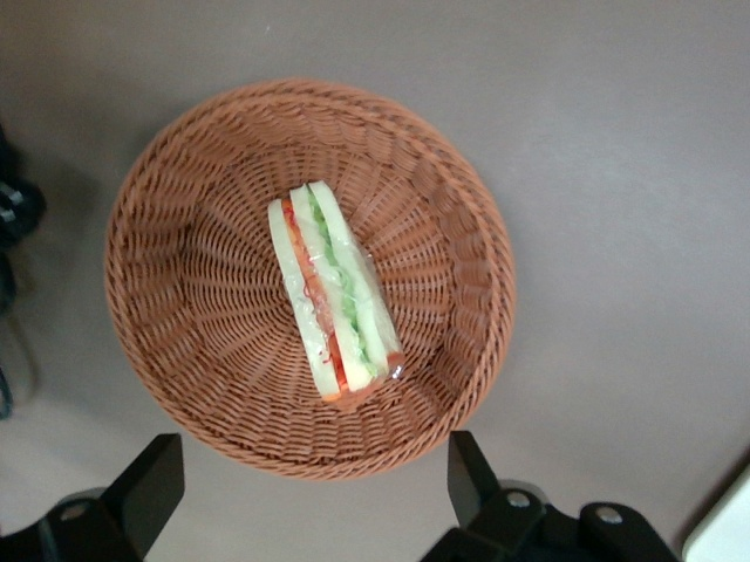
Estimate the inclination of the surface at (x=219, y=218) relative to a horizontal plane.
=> 4°.
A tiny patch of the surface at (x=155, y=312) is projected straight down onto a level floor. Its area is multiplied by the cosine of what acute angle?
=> 60°.
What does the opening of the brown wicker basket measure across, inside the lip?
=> 27 centimetres.
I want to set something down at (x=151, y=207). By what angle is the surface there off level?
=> 60°.
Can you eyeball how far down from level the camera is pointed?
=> 74°.
